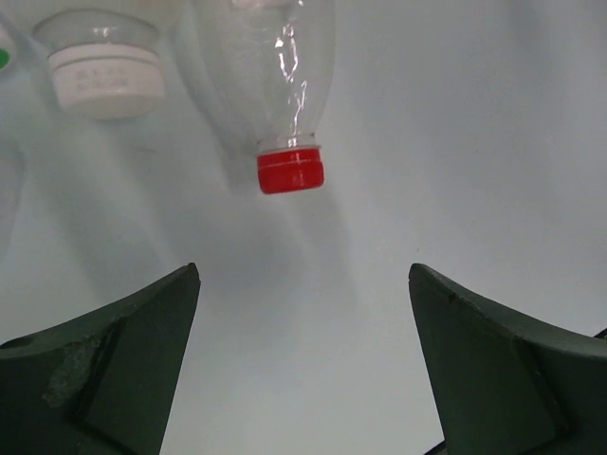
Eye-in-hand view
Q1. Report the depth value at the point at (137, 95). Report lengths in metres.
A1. 0.142 m.

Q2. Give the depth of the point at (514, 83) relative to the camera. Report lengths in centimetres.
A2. It's 24.7 cm away.

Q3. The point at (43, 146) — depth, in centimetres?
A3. About 17.8 cm from the camera.

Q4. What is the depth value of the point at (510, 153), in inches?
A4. Roughly 9.9 in.

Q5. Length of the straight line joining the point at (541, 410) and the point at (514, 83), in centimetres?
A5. ~24.7 cm

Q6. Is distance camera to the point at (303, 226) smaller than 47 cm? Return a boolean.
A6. True

